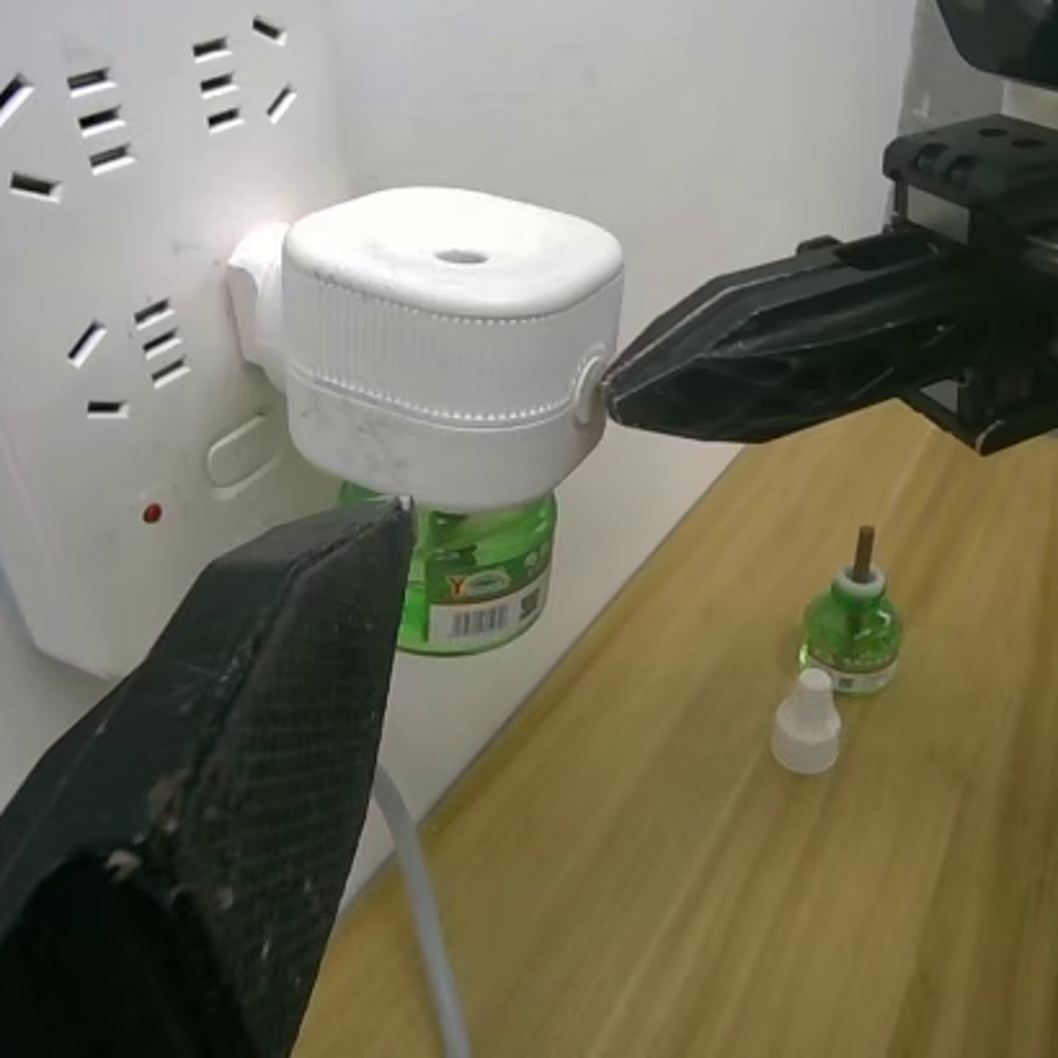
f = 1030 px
The wick — depth?
Answer:
Depth: 423mm.
How wide is the loose white cap, so I know how far to open the claw?
Answer:
Best guess: 26mm.
Figure out the length of the loose white cap.
Answer:
43mm, roughly.
